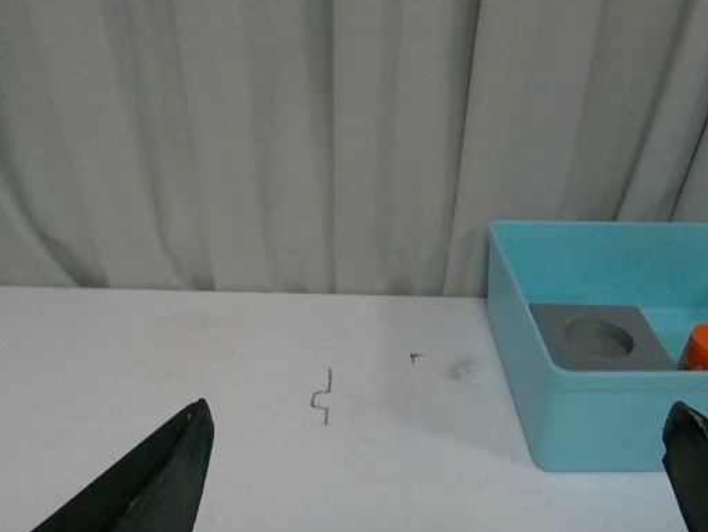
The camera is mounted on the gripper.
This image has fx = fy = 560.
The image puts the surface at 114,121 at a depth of 51.8 cm.
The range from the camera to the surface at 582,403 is 36.1 cm.
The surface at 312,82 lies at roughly 50.4 cm from the camera.
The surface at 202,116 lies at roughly 51.0 cm from the camera.
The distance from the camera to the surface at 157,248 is 60.0 cm.
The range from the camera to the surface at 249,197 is 55.4 cm.
